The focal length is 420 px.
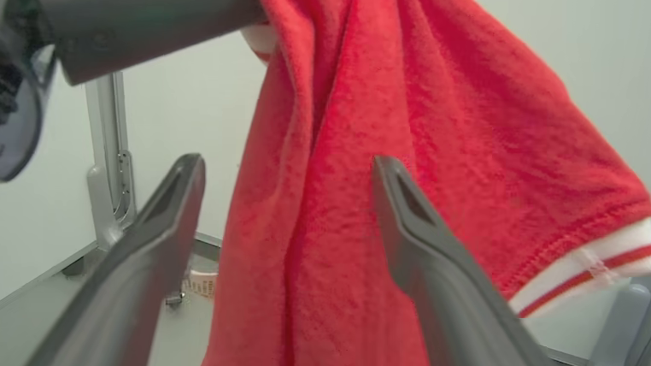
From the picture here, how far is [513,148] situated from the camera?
0.474ft

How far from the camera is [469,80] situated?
141mm

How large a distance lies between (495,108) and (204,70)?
0.712 m

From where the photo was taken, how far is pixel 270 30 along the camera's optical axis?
120 mm

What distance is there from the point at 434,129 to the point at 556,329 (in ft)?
2.409

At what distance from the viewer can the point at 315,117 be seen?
12.3 cm

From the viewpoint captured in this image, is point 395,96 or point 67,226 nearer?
point 395,96

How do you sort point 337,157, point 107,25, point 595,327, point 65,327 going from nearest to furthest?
point 65,327, point 107,25, point 337,157, point 595,327

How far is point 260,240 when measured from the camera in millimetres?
121

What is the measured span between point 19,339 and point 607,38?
1.050 m

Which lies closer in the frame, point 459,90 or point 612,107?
point 459,90

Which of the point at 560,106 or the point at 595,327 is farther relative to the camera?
the point at 595,327

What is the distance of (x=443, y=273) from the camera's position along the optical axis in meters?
0.082

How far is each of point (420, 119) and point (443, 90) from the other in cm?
1.2

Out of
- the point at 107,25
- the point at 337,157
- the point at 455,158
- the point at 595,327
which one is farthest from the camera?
the point at 595,327

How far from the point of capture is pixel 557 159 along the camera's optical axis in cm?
14.5

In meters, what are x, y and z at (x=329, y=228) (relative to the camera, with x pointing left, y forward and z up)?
(-0.001, 0.124, -0.013)

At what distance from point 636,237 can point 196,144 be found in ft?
2.569

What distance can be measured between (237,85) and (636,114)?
0.603 metres

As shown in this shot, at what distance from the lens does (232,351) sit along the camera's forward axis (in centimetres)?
12.4

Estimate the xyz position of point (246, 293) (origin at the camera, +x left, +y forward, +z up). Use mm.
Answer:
(23, 122, -31)

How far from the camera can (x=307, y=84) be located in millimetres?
114

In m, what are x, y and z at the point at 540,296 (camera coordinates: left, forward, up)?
(-0.073, 0.157, -0.038)
